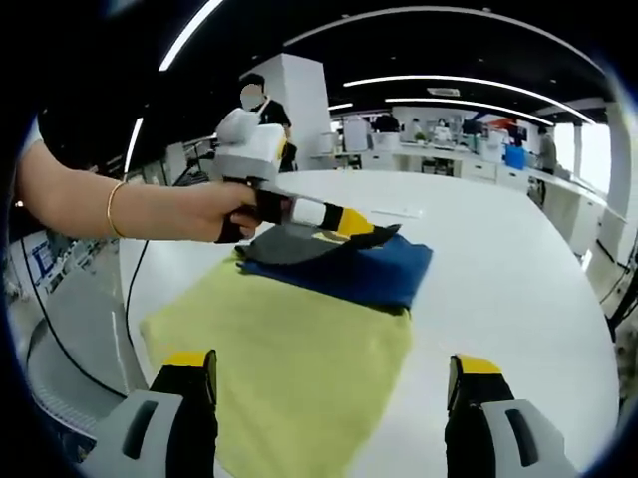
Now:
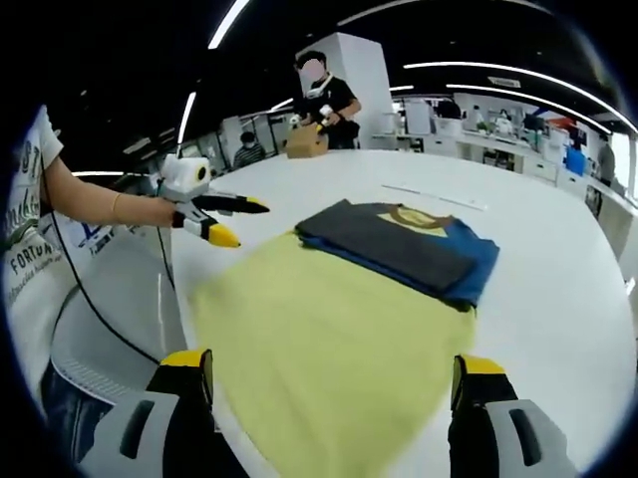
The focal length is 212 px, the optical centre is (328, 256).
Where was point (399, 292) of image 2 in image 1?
[334, 305]
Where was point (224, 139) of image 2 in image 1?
[168, 168]
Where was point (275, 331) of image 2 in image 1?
[223, 354]
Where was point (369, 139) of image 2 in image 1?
[307, 161]
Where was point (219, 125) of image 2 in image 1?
[165, 152]
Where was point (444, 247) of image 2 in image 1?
[376, 257]
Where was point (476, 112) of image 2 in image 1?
[414, 123]
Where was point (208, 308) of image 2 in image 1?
[161, 339]
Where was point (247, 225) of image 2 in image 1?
[191, 256]
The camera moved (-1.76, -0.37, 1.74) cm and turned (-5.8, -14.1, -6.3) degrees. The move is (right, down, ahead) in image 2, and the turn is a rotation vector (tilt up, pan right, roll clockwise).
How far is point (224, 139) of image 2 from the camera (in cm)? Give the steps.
Same point in image 1: (168, 168)
Lens distortion: too large to triangulate
Depth ≈ 437.9 cm
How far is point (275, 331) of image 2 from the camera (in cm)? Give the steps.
Same point in image 1: (223, 354)
Lens distortion: too large to triangulate
Depth ≈ 22.2 cm
